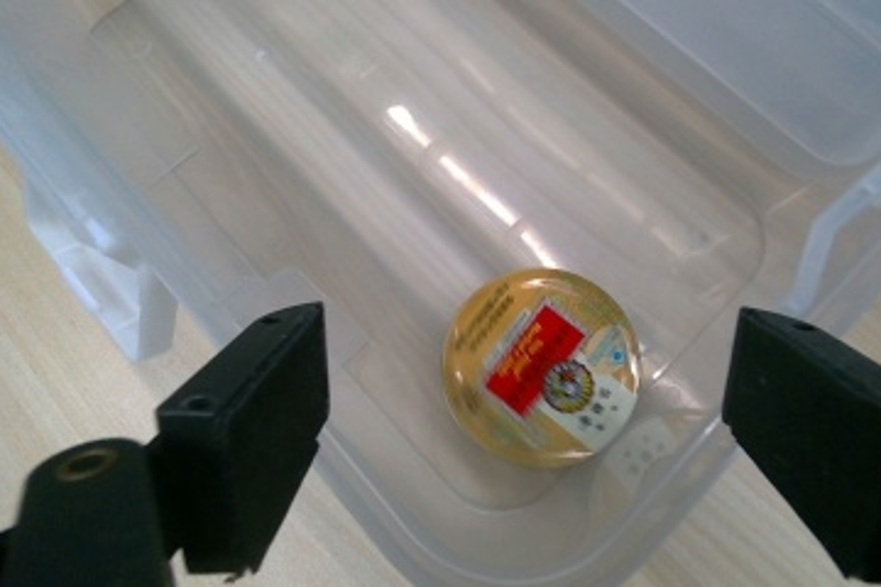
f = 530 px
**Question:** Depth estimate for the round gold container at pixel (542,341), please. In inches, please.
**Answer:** 7.3 inches

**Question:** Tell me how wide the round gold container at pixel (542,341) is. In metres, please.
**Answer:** 0.067 metres

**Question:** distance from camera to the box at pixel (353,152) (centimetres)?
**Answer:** 24.2 centimetres

